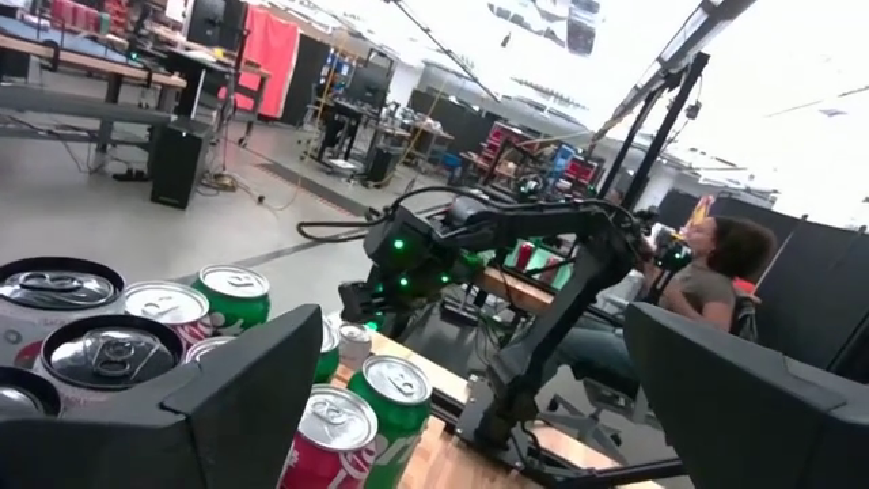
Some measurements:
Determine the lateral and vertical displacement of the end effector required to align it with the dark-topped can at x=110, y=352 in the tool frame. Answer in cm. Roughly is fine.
Left 16 cm, then down 5 cm.
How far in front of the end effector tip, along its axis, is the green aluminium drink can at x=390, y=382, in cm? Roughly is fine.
17 cm.
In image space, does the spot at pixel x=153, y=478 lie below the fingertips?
Yep.
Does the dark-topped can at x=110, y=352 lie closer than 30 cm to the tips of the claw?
Yep.
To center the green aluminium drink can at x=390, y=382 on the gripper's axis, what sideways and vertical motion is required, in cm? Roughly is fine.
Left 4 cm, then down 14 cm.
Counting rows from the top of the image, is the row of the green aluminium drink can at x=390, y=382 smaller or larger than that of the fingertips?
Larger.
